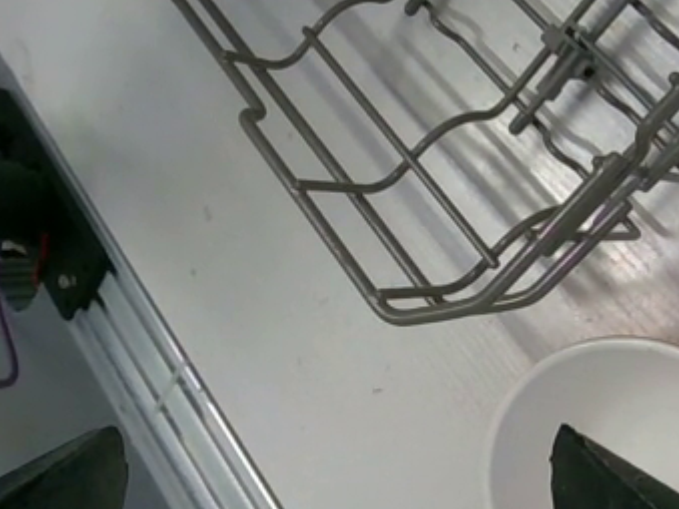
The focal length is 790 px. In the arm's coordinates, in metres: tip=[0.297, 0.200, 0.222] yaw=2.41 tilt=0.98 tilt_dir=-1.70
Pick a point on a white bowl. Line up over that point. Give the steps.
White bowl: pixel (655, 403)
Spot straight below the gripper: (658, 360)
Gap right in the picture ≈ -0.014 m
Gap up in the picture ≈ -0.022 m
Picture right, in the arm's axes = (cos(yaw), sin(yaw)) = (cos(2.41), sin(2.41)) = (-0.744, 0.668)
Picture up, in the arm's axes = (-sin(yaw), cos(yaw)) = (-0.668, -0.744)
Move = gap right × picture right + gap up × picture up = -0.014 × (-0.744, 0.668) + (-0.022) × (-0.668, -0.744) = (0.025, 0.007) m
New position = tip + move = (0.297, 0.200) + (0.025, 0.007) = (0.322, 0.207) m
Length of the move = √(0.025² + 0.007²) = 0.026 m
Lined up to begin with (within 0.02 m)? 0.026 ≥ 0.02, so no
